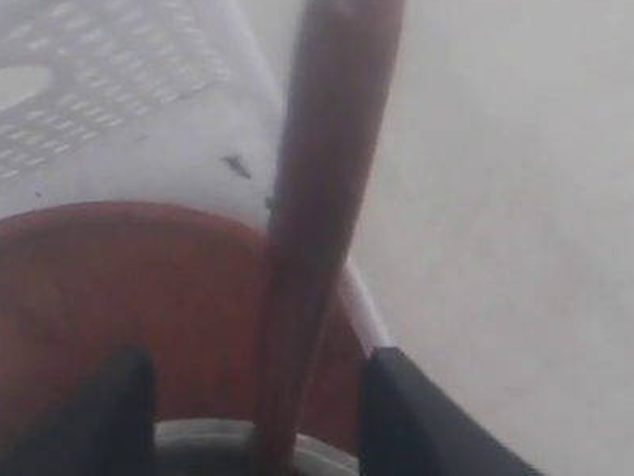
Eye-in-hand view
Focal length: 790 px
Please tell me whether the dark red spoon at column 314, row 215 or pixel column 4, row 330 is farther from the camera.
The dark red spoon at column 314, row 215
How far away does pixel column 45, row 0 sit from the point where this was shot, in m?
Roughly 0.144 metres
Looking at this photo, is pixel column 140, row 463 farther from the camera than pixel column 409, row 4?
No
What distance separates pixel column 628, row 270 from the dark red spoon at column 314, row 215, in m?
Roughly 0.082 metres
